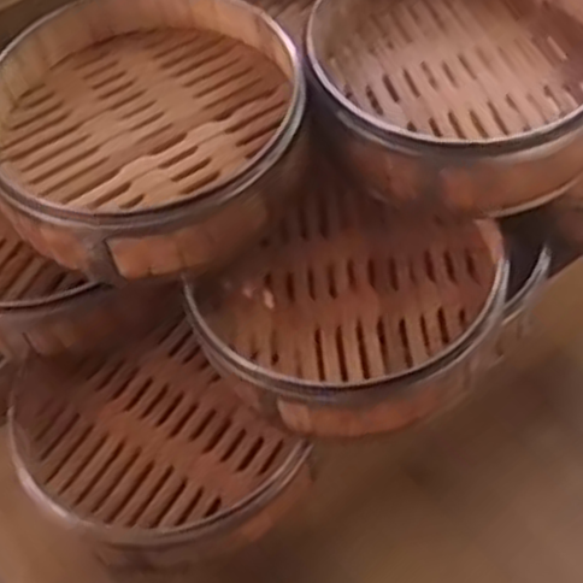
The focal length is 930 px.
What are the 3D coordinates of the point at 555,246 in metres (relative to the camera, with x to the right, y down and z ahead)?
(0.213, -0.036, 0.743)

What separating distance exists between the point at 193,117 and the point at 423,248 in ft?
0.604

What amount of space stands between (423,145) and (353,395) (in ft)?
0.520

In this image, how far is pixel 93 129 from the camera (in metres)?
0.643

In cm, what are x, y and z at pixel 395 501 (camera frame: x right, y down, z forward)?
(8.9, 17.8, 80.4)

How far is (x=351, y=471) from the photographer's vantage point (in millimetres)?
807

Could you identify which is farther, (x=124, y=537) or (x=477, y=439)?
(x=477, y=439)

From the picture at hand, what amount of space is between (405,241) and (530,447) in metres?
0.322

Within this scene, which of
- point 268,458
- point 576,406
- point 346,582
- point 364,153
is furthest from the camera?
point 576,406

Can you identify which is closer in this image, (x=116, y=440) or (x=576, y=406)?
(x=116, y=440)

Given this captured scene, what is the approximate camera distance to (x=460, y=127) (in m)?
0.614

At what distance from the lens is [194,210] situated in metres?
0.566

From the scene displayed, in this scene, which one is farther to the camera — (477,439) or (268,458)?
(477,439)

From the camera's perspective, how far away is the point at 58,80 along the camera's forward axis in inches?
26.50

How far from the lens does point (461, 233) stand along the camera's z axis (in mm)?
657

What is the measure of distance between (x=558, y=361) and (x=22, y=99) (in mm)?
563

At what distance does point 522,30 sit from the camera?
664mm

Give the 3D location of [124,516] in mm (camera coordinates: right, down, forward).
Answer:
(-108, 146, 628)

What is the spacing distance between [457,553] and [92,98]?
1.554ft

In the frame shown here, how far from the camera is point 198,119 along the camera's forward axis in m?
0.645

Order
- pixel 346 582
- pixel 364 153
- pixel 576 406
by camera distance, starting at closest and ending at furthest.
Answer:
1. pixel 364 153
2. pixel 346 582
3. pixel 576 406

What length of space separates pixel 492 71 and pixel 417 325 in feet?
0.623

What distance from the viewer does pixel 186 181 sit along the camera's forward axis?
604 mm
